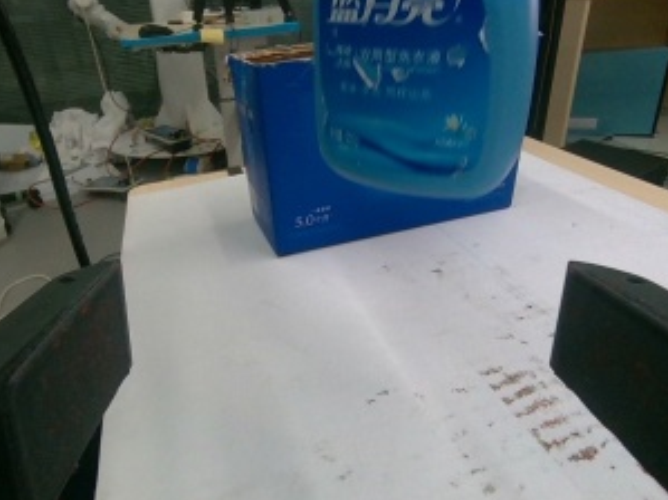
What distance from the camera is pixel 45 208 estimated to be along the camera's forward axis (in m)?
2.491

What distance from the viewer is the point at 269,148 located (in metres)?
0.387

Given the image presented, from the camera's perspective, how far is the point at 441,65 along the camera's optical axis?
157 millimetres

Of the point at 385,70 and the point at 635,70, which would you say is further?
the point at 635,70

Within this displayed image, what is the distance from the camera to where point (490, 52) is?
148 mm

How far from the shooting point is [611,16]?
9.777 feet

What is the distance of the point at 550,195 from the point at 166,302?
0.404 meters

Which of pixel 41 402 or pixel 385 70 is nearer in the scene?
pixel 41 402

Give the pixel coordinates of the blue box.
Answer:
(347, 155)

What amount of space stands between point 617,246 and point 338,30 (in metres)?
0.360

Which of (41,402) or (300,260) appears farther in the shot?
(300,260)

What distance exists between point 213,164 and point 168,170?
10.09 inches

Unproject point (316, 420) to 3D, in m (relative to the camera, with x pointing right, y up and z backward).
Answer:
(-0.011, -0.097, -0.273)

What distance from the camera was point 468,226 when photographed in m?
0.476

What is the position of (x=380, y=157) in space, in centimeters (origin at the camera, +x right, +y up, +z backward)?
(1.7, 3.4, -18.2)

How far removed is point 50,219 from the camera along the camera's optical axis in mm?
2365

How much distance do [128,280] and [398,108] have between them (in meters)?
0.330

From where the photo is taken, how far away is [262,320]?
1.171 ft
